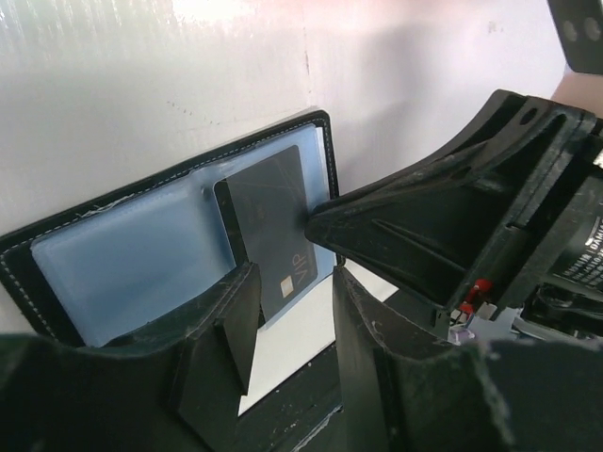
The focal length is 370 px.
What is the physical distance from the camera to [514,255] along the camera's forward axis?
0.531 ft

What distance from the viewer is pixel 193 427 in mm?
70

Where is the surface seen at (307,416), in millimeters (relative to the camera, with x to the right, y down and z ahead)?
(2, 139, 273)

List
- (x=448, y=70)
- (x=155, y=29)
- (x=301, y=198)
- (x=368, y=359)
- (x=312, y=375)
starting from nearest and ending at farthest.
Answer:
(x=368, y=359) → (x=155, y=29) → (x=301, y=198) → (x=312, y=375) → (x=448, y=70)

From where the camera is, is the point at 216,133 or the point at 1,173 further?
the point at 216,133

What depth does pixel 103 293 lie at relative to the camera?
0.451ft

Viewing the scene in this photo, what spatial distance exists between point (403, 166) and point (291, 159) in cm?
12.1

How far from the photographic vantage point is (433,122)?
0.291 m

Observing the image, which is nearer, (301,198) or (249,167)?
(249,167)

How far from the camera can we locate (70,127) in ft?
0.404

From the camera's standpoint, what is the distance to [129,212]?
0.137 metres

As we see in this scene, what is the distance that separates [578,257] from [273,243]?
0.462ft

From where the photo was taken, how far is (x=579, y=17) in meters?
0.154

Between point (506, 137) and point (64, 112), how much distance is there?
0.167 m

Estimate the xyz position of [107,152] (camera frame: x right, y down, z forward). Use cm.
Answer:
(-7.2, -2.8, 13.3)

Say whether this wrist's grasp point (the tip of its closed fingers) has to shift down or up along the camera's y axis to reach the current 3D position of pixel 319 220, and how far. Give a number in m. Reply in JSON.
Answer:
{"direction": "up", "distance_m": 0.021}

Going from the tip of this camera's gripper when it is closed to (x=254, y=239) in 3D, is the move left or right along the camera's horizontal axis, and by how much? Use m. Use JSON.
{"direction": "left", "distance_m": 0.021}

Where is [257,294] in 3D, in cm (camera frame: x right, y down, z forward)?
(-1.9, 2.6, 14.8)

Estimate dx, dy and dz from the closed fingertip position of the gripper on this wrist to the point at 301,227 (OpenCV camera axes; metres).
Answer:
(0.002, -0.017, 0.054)

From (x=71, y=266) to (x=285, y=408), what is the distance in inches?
7.08

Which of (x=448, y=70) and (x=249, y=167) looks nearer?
(x=249, y=167)

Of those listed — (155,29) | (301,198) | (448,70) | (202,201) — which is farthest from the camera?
(448,70)

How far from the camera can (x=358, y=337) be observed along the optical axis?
7.8 cm

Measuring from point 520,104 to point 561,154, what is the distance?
0.137ft

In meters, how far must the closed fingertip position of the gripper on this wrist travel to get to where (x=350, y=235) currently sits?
0.048

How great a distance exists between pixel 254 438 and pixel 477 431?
242 millimetres

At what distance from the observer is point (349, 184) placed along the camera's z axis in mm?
236
